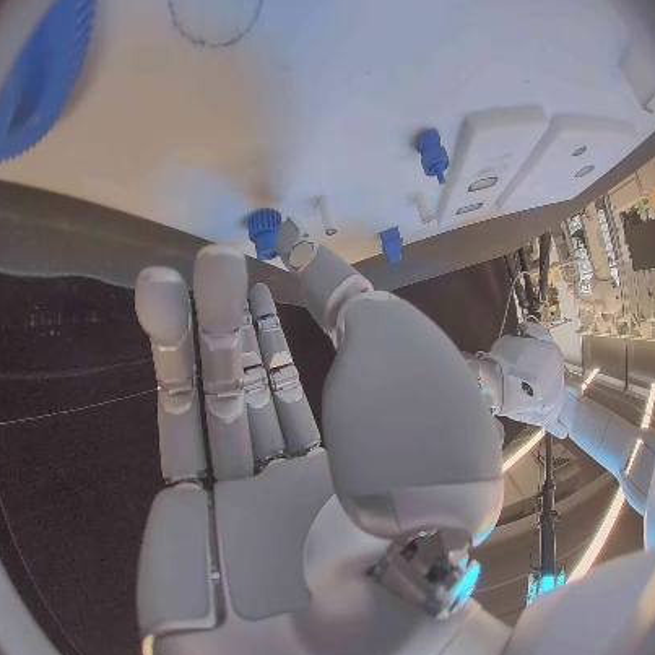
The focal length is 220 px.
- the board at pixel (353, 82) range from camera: 0.058m
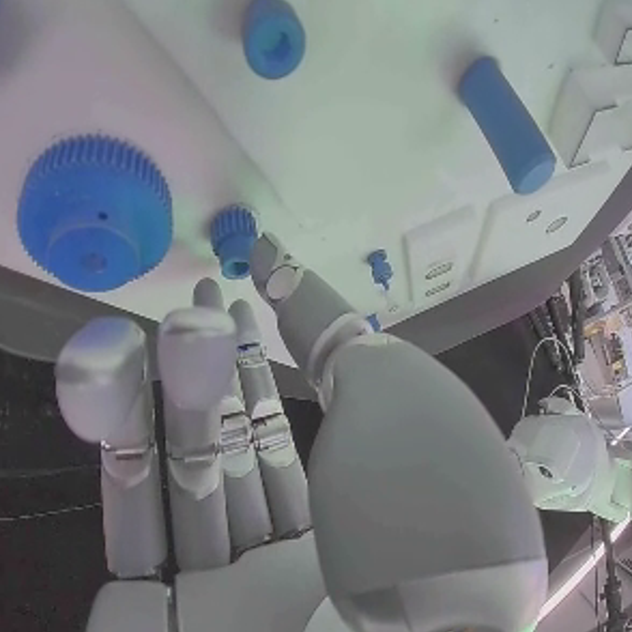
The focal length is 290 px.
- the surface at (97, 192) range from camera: 0.076m
